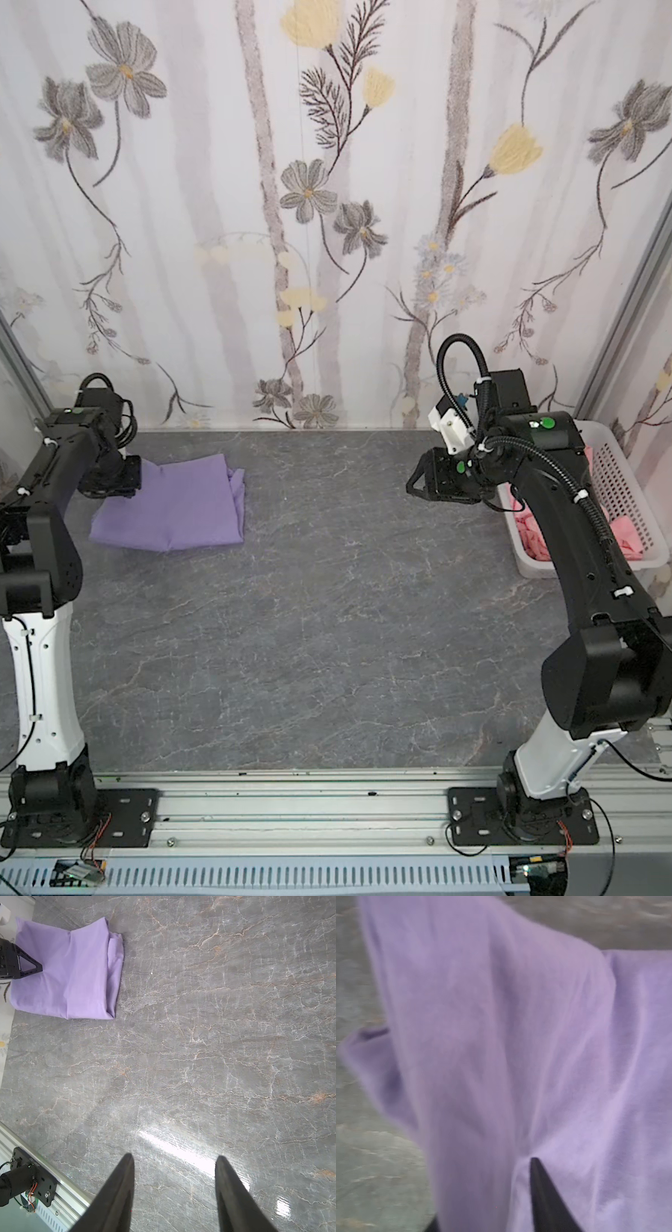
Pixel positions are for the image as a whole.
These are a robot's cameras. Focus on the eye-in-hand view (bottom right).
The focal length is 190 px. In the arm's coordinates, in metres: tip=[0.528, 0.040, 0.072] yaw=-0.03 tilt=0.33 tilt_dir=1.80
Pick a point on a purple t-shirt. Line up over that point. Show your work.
Purple t-shirt: pixel (634, 1041)
Going straight down, the gripper lands at: (506, 1115)
Offset right in the image ~ 0.078 m
Offset up in the image ~ 0.058 m
Image right, in the arm's axes = (cos(yaw), sin(yaw)) = (cos(-0.03), sin(-0.03)) = (1.000, -0.030)
Image up, in the arm's axes = (-sin(yaw), cos(yaw)) = (0.030, 1.000)
Move = offset right * image right + offset up * image up = 0.078 * (1.000, -0.030) + 0.058 * (0.030, 1.000) = (0.080, 0.056) m
Target = tip + move = (0.528, 0.040) + (0.080, 0.056) = (0.608, 0.096) m
Length of the move = sqrt(0.080**2 + 0.056**2) = 0.098 m
Lined up already (within 0.02 m)? 0.098 >= 0.02, so no
